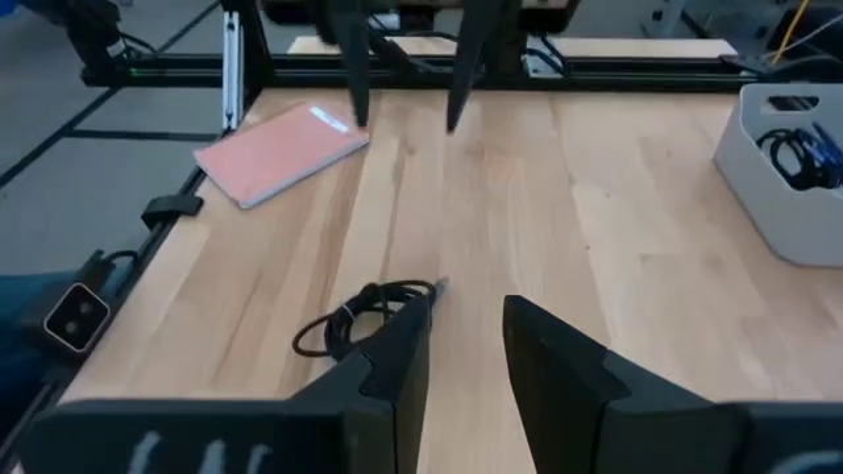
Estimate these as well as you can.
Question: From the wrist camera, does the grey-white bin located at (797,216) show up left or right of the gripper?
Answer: The grey-white bin located at (797,216)? right.

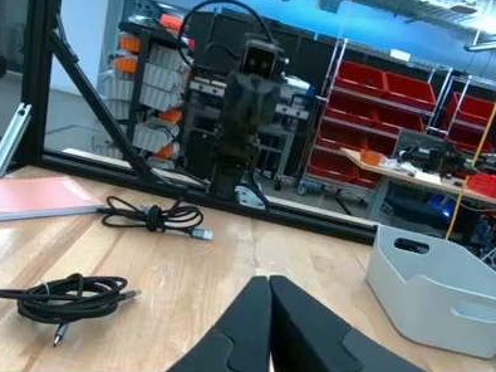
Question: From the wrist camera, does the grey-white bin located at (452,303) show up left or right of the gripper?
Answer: The grey-white bin located at (452,303)? right.

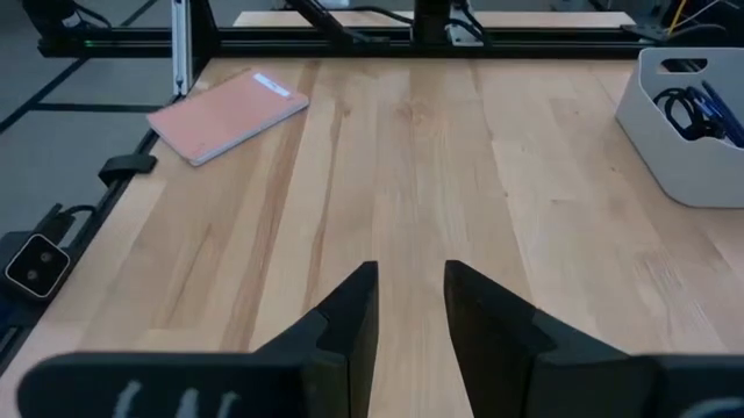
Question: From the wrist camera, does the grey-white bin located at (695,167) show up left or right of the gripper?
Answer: The grey-white bin located at (695,167)? right.

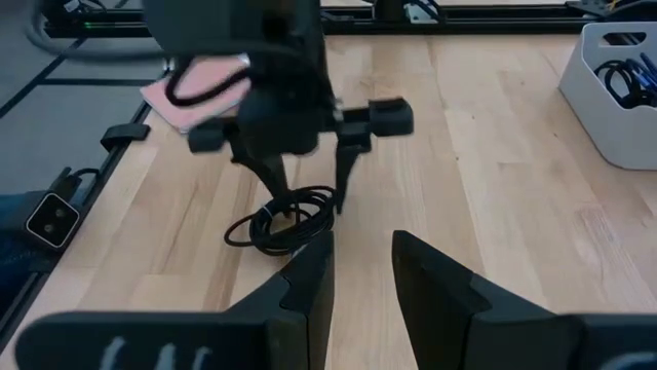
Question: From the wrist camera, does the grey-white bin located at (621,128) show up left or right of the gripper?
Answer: The grey-white bin located at (621,128)? right.

